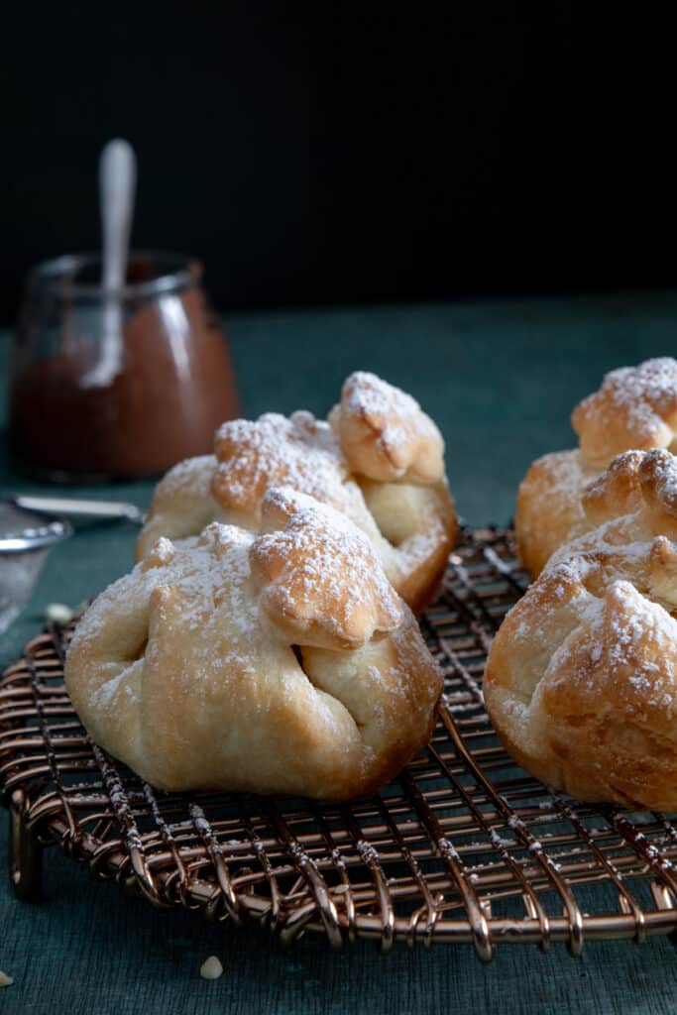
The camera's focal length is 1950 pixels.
1. What's the depth to the glass jar at (117, 371)?
(A) 126.0 cm
(B) 66.8 cm
(C) 35.4 cm
(D) 237.6 cm
B
2. How much depth separates the metal spoon at (113, 253) from pixel (484, 361)?
(A) 14.3 cm
(B) 6.8 cm
(C) 30.1 cm
A
3. Length of the straight line joining the metal spoon at (113, 253) and the jar rim at (151, 286)?
(A) 3.6 cm
(B) 2.3 cm
B
